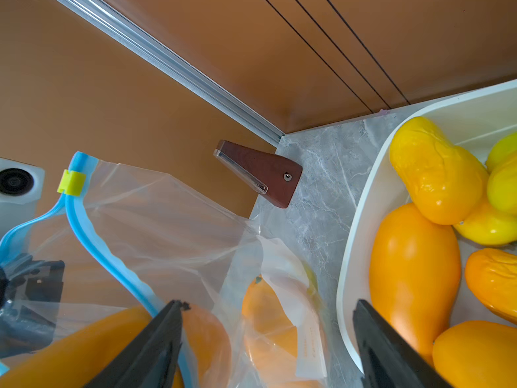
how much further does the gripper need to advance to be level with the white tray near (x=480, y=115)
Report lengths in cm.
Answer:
17.3 centimetres forward.
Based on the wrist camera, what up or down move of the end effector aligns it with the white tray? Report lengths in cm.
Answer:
Estimate: 4.5 centimetres up.
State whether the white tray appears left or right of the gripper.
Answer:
Confirmed: right.
